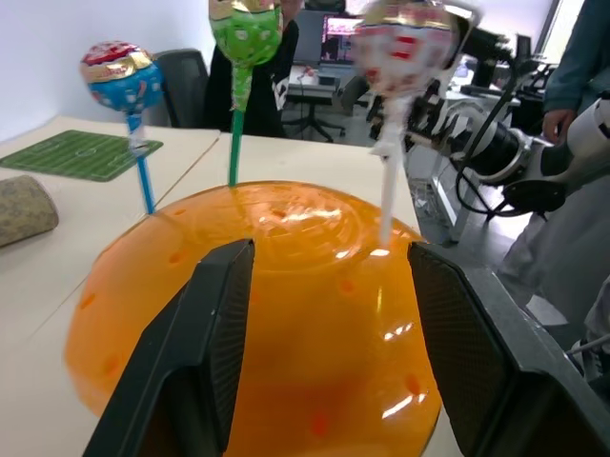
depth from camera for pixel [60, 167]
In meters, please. 0.662 m
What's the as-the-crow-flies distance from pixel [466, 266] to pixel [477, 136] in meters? 0.353 m
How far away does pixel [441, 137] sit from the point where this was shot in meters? 0.396 m
